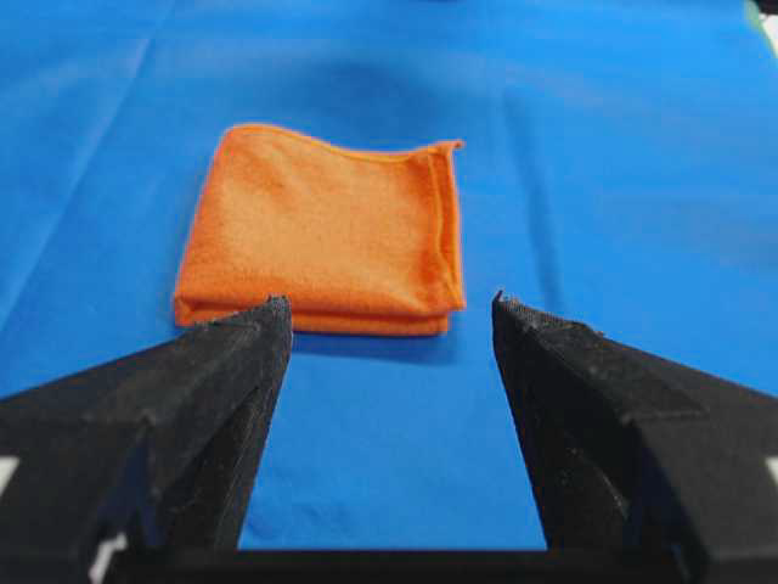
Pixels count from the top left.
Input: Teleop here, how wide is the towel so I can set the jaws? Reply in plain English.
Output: The width across the towel works out to 147 mm.
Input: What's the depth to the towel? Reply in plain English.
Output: The towel lies at roughly 444 mm from the camera.
